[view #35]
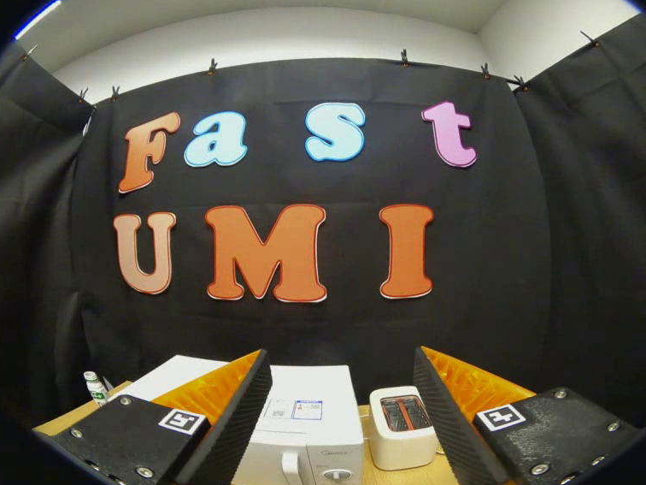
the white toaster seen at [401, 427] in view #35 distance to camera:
370 mm
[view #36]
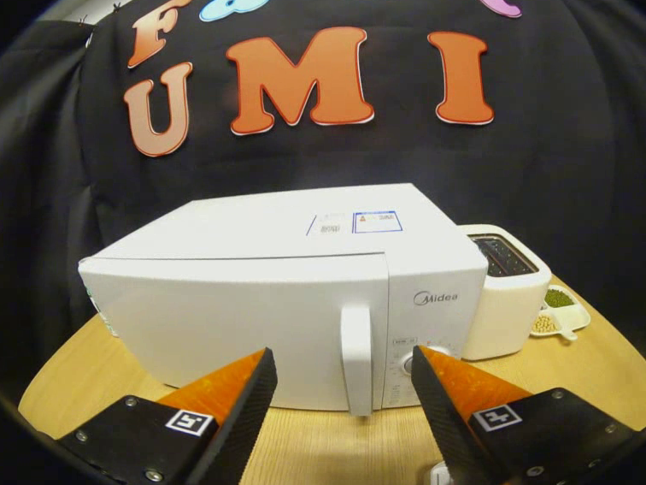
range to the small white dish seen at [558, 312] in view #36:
341 mm
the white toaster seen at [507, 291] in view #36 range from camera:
260 mm
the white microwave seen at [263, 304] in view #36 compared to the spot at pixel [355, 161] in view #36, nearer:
the white microwave seen at [263, 304] in view #36
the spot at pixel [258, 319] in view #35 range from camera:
733 mm
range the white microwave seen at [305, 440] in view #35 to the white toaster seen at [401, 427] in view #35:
206 mm
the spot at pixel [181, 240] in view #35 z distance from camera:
762 mm
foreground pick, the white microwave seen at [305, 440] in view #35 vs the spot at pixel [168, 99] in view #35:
the white microwave seen at [305, 440] in view #35
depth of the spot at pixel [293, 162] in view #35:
770 mm
